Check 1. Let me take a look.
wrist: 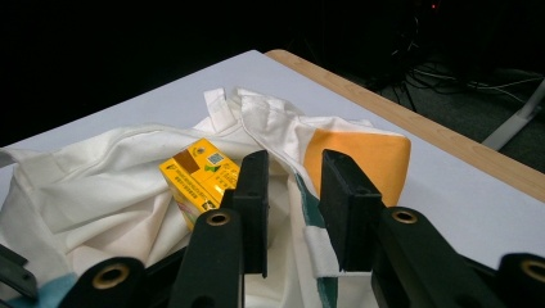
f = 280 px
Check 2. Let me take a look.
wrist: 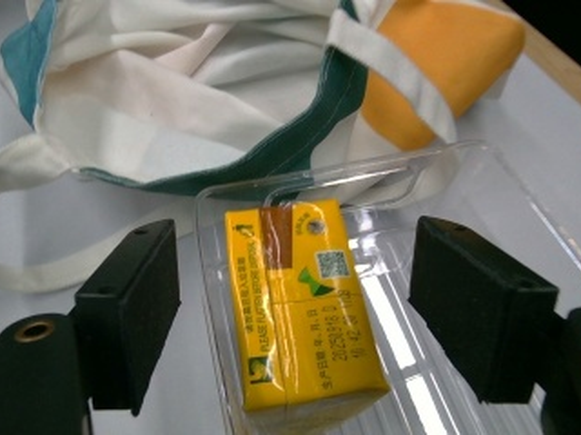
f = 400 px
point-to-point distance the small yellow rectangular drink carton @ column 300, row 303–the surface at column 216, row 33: 26.8 cm.
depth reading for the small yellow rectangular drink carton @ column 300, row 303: 11.7 cm.
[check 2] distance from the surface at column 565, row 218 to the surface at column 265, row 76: 25.2 cm.
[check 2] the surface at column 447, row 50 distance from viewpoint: 26.2 cm.
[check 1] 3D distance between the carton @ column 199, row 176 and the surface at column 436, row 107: 163.1 cm.
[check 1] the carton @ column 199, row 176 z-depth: 18.2 cm.
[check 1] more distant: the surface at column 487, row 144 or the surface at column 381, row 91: The surface at column 381, row 91.
